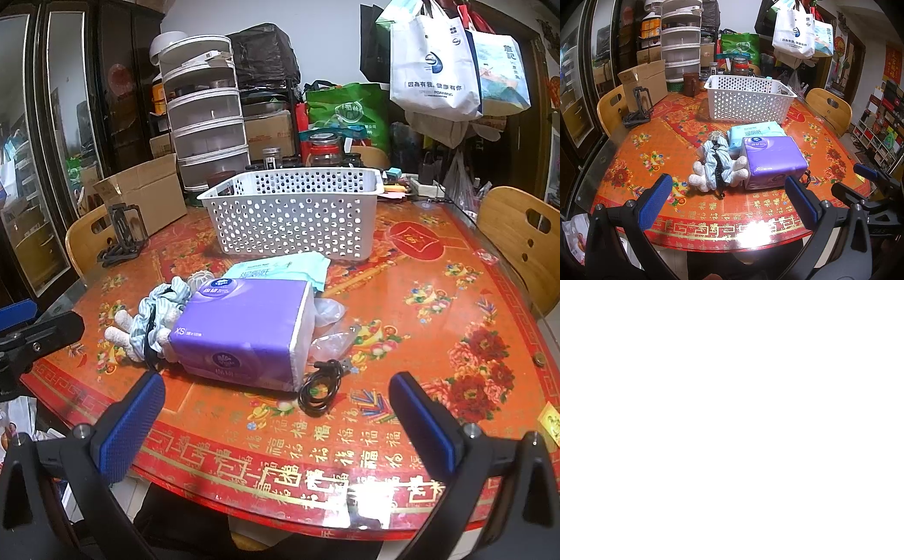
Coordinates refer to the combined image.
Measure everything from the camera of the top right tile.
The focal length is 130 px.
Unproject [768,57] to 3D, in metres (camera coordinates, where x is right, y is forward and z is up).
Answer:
(0.411, 1.152, 0.813)

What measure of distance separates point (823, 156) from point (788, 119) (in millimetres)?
220

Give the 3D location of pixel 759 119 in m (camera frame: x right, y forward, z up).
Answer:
(0.106, 0.443, 0.056)

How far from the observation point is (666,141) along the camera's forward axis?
0.36 meters

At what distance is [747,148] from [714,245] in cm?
19.3

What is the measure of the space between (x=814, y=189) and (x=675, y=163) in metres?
0.35

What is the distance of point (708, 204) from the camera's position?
23.0 cm

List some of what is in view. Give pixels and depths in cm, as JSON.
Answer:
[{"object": "brown mug", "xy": [690, 84], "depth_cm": 59.3}, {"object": "white plush toy", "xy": [702, 180], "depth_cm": 22.3}, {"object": "black stand", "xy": [640, 107], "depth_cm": 38.6}, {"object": "teal wet-wipe pack", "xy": [753, 132], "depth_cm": 33.9}, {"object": "purple tissue pack", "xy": [772, 158], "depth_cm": 23.4}, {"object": "cardboard box", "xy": [645, 84], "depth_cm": 43.8}]

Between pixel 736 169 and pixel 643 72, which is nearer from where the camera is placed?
pixel 736 169

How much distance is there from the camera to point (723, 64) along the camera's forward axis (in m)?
1.11

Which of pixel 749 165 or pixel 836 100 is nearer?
pixel 749 165

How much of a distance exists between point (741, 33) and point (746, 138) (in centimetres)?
117.8

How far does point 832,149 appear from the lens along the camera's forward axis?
373 mm

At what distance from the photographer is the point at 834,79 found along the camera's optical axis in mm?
1611

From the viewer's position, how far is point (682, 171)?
28.6 centimetres

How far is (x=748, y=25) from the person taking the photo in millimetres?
1117

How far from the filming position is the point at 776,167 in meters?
0.22

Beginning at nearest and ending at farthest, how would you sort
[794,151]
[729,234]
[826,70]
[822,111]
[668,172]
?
[729,234] → [794,151] → [668,172] → [822,111] → [826,70]
